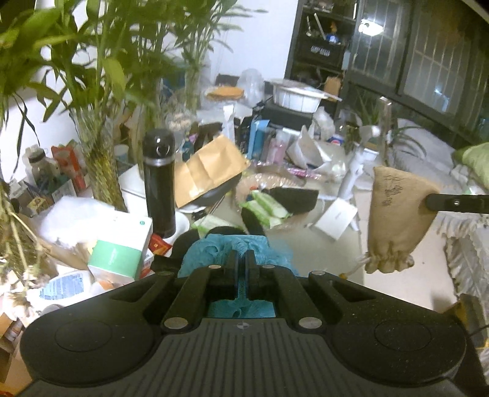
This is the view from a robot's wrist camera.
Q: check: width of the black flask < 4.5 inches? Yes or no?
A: yes
